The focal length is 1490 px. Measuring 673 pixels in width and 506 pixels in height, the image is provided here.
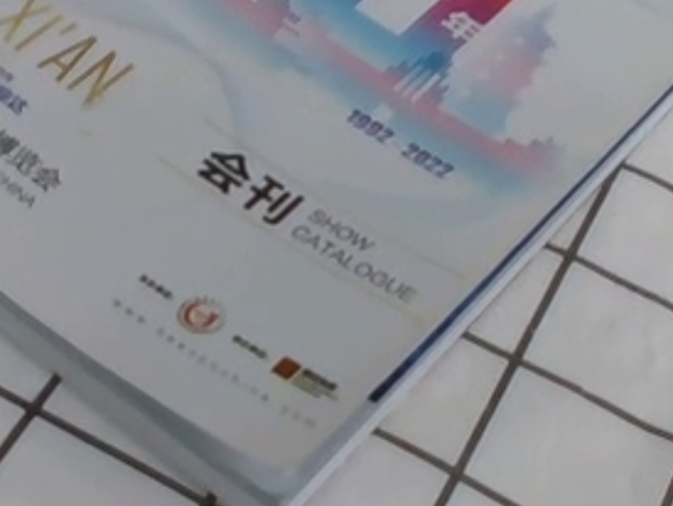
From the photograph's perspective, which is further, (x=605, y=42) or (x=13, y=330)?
(x=605, y=42)

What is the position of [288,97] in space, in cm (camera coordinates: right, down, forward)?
(-1.3, -4.3, 41.3)

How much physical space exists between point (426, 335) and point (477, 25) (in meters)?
0.115

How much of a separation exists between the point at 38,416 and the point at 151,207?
0.064 metres

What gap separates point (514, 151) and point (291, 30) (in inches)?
2.82

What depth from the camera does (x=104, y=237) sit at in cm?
37.1

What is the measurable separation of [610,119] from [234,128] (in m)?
0.109

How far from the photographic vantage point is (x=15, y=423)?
1.138 feet

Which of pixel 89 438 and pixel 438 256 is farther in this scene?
pixel 438 256

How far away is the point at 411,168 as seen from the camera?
40.6 cm

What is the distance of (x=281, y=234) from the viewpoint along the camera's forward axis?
38.3 cm

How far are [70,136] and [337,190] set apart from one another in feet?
0.235

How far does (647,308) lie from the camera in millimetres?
406

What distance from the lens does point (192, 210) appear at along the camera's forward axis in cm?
38.2

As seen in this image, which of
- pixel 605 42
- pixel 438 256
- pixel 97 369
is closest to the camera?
pixel 97 369

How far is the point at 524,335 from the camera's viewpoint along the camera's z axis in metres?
0.393

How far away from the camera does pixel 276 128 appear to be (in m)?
0.405

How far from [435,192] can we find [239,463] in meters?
0.102

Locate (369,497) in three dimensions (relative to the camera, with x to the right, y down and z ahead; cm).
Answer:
(0.8, 5.9, 35.5)

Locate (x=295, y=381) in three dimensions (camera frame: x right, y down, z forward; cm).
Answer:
(-1.0, 3.1, 35.5)

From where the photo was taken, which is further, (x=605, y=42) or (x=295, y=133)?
(x=605, y=42)

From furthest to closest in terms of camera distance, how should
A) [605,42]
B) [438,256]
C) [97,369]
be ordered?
[605,42]
[438,256]
[97,369]

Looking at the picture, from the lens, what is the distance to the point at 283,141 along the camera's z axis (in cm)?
40.3
